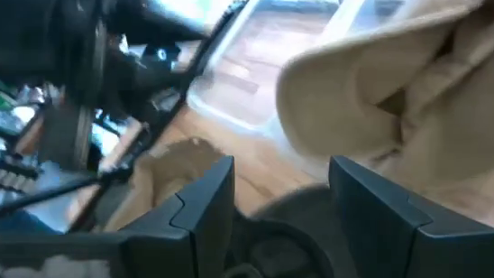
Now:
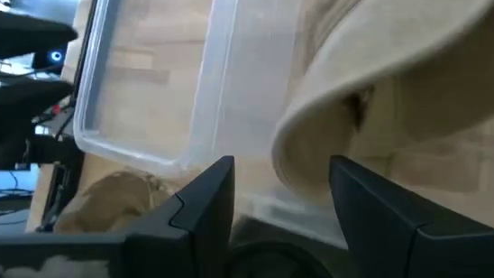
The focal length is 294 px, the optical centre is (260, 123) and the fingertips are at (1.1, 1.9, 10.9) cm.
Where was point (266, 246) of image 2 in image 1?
[288, 231]
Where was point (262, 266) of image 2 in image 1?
[278, 248]
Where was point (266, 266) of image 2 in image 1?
[281, 249]
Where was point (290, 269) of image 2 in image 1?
[301, 256]
